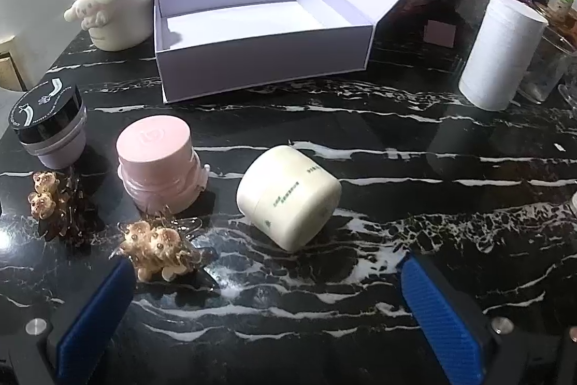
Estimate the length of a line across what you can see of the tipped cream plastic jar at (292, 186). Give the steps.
Physical size ≈ 5.2 cm
Edges: (260, 231), (313, 160)
Apparent size = sqrt((313 - 260)^2 + (231 - 160)^2) = 89 px
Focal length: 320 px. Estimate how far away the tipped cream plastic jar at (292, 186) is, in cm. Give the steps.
Distance = focal length * physical size / apparent size = 320 * 5.2 / 89 = 18.7 cm
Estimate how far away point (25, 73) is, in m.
0.777
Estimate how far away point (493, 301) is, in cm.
17.2
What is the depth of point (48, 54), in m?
0.741
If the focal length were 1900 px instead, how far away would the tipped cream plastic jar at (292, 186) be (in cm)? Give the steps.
Distance = focal length * physical size / apparent size = 1900 * 5.2 / 89 = 111.0 cm
